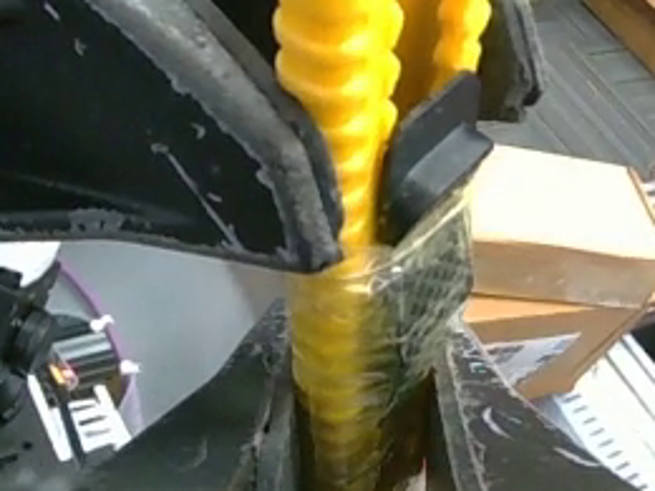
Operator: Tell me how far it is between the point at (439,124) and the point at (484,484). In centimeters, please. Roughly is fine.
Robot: It comes to 3 cm.
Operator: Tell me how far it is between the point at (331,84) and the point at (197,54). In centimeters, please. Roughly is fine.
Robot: It comes to 1 cm.
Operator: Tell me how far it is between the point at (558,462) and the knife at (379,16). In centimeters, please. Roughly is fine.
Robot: It comes to 4 cm.
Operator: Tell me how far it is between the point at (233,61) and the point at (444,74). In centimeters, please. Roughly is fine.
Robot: It comes to 2 cm.
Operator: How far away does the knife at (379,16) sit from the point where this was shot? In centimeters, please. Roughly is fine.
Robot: It's roughly 7 cm from the lens.
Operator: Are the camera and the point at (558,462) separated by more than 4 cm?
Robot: Yep
